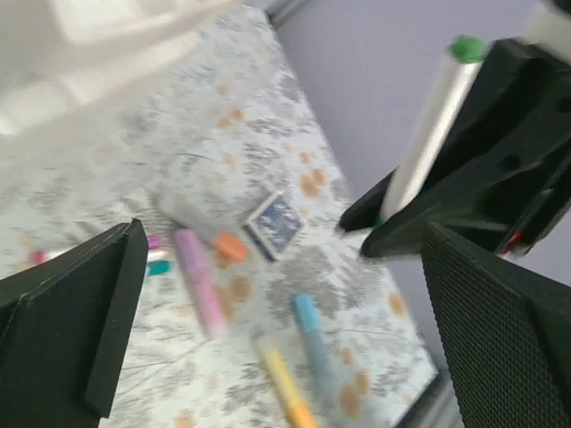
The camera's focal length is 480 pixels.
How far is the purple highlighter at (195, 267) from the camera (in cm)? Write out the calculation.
Physical span ~ 11.5 cm
Opposite edges: (181, 229), (220, 334)
Span in the image = sqrt((220 - 181)**2 + (334 - 229)**2) = 112 px
Distance from the camera = focal length * physical span / span in the image = 480 * 11.5 / 112 = 49.3 cm
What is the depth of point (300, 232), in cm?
67.0
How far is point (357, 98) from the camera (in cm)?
87.5
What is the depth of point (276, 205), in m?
0.629
